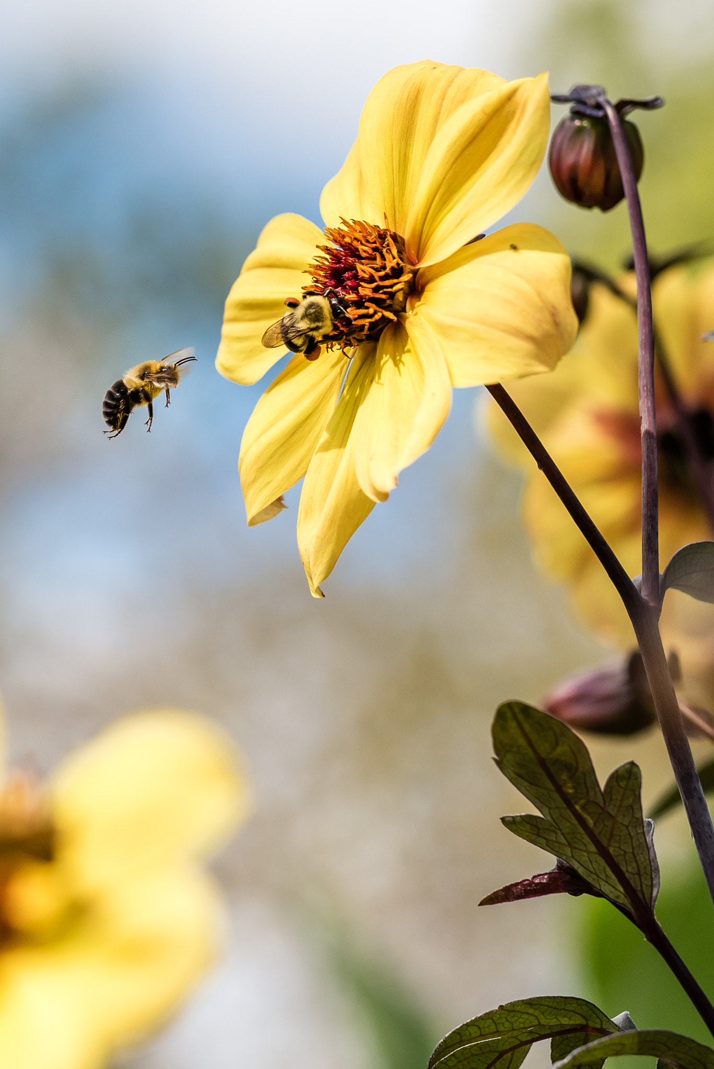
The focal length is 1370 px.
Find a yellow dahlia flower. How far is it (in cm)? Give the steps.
Pixel: (396, 296)
Edges: (311, 587), (503, 82)
Size in pixels = sqrt((503 - 311)**2 + (587 - 82)**2) = 540 px
Physical size ~ 9.8 cm
Distance = focal length * physical size / size in pixels = 1370 * 9.8 / 540 = 24.9 cm
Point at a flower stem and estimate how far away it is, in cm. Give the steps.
Pixel: (644, 361)
Edges: (606, 101), (657, 605)
Size in pixels = sqrt((657 - 606)**2 + (605 - 101)**2) = 507 px
Physical size ~ 8.2 cm
Distance = focal length * physical size / size in pixels = 1370 * 8.2 / 507 = 22.2 cm
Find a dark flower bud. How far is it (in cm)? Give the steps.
Pixel: (605, 699)
Edges: (544, 705), (651, 695)
Size in pixels = sqrt((651 - 544)**2 + (705 - 695)**2) = 107 px
Physical size ~ 2.3 cm
Distance = focal length * physical size / size in pixels = 1370 * 2.3 / 107 = 29.4 cm
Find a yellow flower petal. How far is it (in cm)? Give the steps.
Pixel: (334, 480)
Edges: (313, 595), (362, 345)
Size in pixels = sqrt((362 - 313)**2 + (595 - 345)**2) = 255 px
Physical size ~ 4.5 cm
Distance = focal length * physical size / size in pixels = 1370 * 4.5 / 255 = 24.2 cm
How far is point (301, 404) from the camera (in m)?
0.257
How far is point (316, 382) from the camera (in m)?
0.260
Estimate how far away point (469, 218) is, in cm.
23.8
